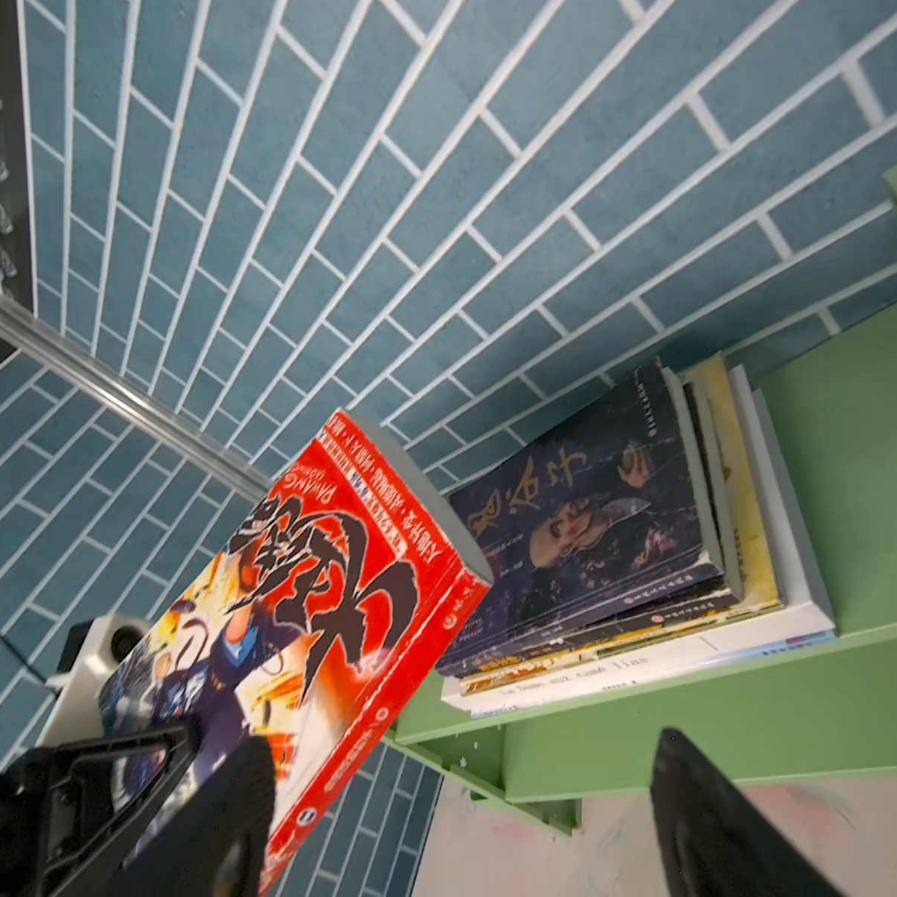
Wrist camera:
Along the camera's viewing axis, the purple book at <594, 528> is thirty-one centimetres out.
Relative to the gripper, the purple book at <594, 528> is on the right.
